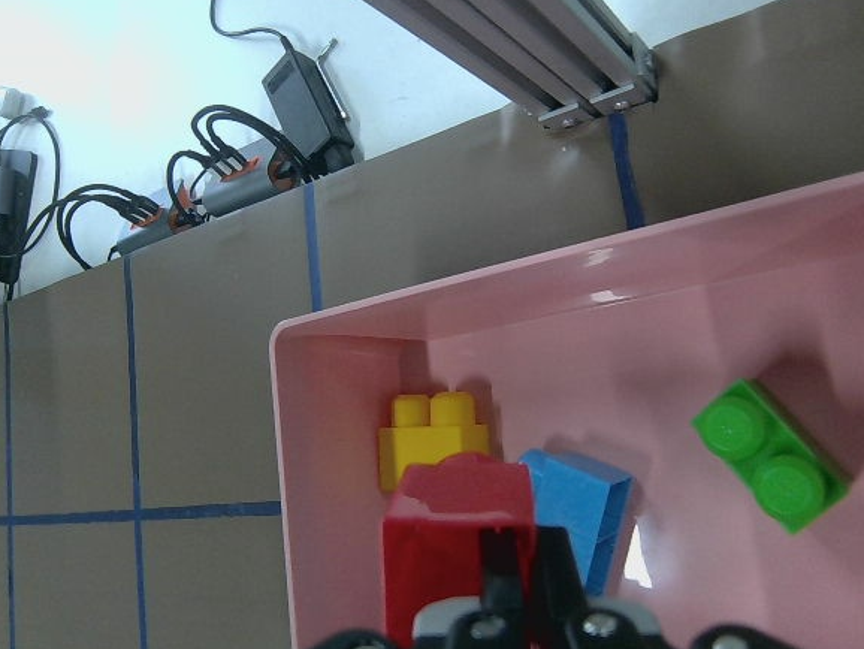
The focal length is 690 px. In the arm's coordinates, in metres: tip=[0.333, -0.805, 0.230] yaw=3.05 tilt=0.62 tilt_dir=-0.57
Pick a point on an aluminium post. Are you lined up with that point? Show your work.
Aluminium post: pixel (485, 27)
Where the gripper would land, going straight down: (524, 570)
Offset right in the picture ≈ -0.058 m
Offset up in the picture ≈ 0.203 m
Picture right, in the arm's axes = (cos(yaw), sin(yaw)) = (cos(3.05), sin(3.05)) = (-0.996, 0.091)
Picture up, in the arm's axes = (-sin(yaw), cos(yaw)) = (-0.091, -0.996)
Move = offset right × picture right + offset up × picture up = -0.058 × (-0.996, 0.091) + 0.203 × (-0.091, -0.996) = (0.039, -0.207) m
Target = tip + move = (0.333, -0.805) + (0.039, -0.207) = (0.372, -1.012) m
Distance to move = √(0.039² + (-0.207)²) = 0.211 m
Lined up (within 0.02 m)? 0.211 ≥ 0.02, so no
